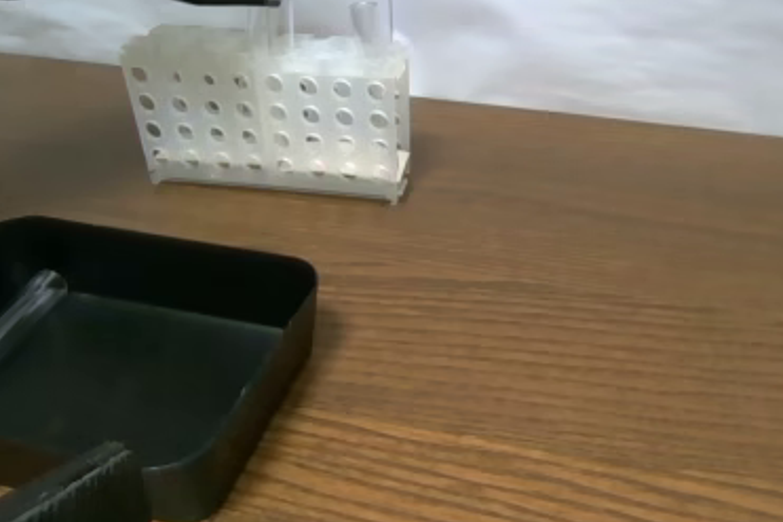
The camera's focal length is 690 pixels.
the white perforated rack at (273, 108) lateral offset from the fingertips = left by 0.156 m
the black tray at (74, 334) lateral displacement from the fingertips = left by 0.221 m
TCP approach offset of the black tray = 0.194 m
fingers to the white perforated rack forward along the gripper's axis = 0.349 m
